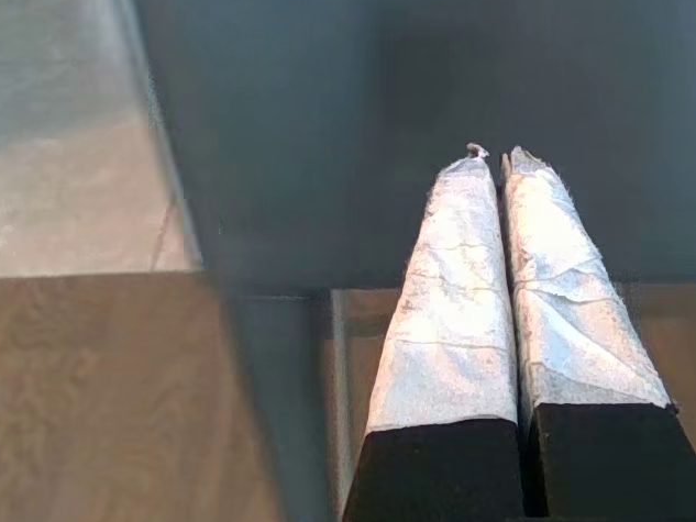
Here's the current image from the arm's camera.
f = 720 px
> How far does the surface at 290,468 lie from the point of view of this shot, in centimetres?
about 44.3 centimetres
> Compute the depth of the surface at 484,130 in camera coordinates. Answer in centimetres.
about 26.0 centimetres
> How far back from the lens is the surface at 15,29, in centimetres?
about 160.4 centimetres
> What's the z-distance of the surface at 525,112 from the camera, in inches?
about 10.0 inches
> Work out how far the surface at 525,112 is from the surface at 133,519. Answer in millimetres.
about 733 millimetres
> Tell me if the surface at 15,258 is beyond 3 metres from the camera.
no
